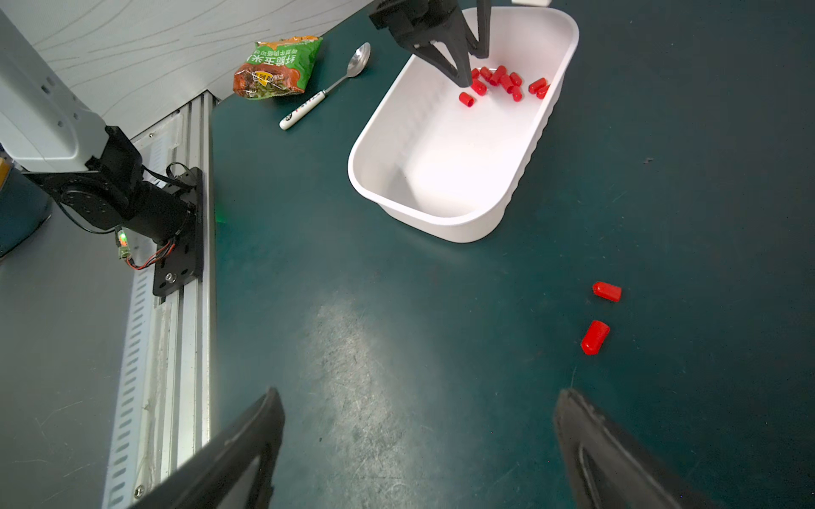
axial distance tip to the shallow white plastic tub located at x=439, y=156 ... 30 cm
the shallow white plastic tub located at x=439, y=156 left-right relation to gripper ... right
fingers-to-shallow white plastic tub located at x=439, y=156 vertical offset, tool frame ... 3 cm up
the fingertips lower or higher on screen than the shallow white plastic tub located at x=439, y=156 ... lower
